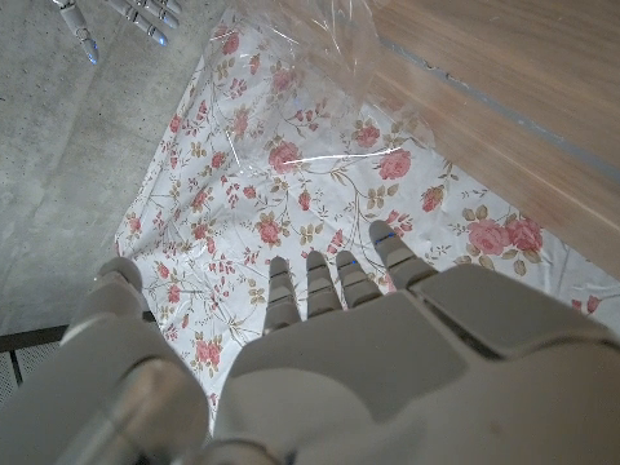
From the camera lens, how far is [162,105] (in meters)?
1.012

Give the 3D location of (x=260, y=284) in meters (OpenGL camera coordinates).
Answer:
(-0.134, -0.127, -0.743)

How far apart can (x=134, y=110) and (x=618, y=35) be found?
3.779 ft

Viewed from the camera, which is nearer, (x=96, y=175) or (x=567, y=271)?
(x=567, y=271)

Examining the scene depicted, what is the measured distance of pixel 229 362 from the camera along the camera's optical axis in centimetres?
75.9

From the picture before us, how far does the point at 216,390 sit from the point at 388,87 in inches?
31.01

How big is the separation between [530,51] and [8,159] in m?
1.214

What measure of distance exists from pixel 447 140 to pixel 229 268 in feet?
1.916

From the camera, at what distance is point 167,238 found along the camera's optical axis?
0.922 m

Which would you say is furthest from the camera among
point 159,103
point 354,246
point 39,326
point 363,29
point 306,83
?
point 39,326

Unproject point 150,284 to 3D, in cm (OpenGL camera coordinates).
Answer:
(-57.5, -17.3, -96.5)

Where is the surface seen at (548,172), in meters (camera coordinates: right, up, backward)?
(0.253, 0.059, -0.344)

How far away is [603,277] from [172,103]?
3.946 feet

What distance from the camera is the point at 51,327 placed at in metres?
1.318

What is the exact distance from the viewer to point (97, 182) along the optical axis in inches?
40.43

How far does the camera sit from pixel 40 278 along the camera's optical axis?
3.643 feet

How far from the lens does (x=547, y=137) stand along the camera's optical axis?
29.0 cm

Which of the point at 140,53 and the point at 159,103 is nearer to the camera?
the point at 140,53

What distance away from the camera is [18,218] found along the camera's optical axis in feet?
2.960

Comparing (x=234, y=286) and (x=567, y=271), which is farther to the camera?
(x=234, y=286)

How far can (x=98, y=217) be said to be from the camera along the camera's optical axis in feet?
3.686

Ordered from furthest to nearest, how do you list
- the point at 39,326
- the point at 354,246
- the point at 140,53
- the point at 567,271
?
the point at 39,326, the point at 140,53, the point at 354,246, the point at 567,271

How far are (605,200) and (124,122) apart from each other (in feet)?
3.913
